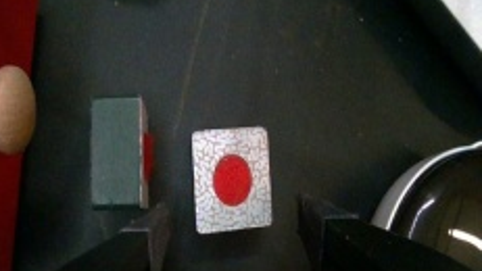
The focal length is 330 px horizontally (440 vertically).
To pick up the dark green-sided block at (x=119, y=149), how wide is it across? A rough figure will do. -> I'd estimate 2 cm.
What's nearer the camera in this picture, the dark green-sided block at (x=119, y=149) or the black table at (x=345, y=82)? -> Should be the dark green-sided block.
